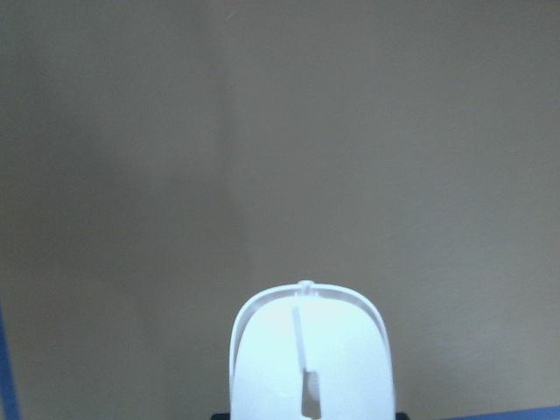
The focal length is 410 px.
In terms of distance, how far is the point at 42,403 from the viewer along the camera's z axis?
24.1 centimetres

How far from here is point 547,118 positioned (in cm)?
23.0

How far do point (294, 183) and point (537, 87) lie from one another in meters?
0.146

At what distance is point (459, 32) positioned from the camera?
219 millimetres

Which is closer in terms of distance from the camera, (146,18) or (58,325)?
(146,18)

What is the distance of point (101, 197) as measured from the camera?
0.743 ft

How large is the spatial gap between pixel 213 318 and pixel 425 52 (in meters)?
0.191

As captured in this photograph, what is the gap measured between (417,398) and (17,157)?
0.271 m

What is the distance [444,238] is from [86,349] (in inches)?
8.65

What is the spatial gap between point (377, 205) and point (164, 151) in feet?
0.405

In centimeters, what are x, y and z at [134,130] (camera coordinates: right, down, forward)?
(-7.9, -4.4, 22.1)

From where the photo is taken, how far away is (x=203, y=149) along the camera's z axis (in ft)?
0.733

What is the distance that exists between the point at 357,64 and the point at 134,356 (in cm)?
20.9

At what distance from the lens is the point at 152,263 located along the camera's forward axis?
233mm

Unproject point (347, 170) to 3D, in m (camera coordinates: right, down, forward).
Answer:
(0.038, -0.023, 0.229)

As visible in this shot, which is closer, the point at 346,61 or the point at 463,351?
the point at 346,61

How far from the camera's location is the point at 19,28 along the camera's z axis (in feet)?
0.687

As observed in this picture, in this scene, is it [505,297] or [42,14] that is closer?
[42,14]

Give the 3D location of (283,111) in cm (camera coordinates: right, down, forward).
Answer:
(0.2, -5.5, 22.2)

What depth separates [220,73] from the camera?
0.711 feet

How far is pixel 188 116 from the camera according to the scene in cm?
22.0
